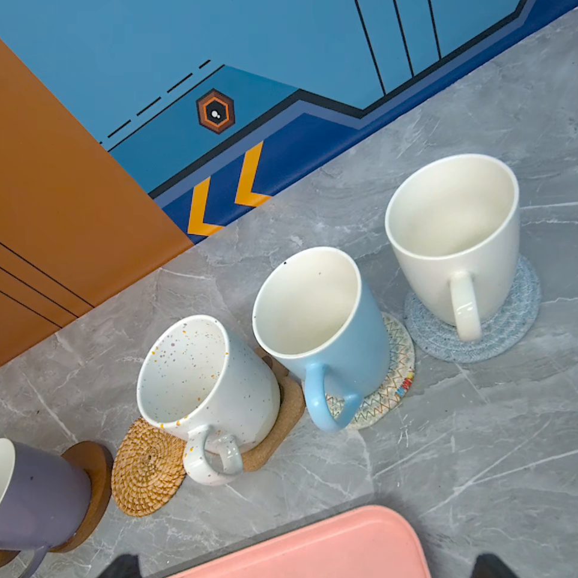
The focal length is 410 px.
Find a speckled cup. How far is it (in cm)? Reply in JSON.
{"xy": [231, 381], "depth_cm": 29.9}
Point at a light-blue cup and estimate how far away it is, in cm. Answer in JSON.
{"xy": [319, 326], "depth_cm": 34.0}
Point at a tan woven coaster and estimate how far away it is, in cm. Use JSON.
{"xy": [147, 464], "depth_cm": 41.9}
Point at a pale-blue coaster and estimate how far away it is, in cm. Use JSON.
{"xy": [435, 336], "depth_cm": 33.6}
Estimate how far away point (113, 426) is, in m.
0.477
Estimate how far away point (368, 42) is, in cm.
46.0
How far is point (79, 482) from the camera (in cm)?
41.9
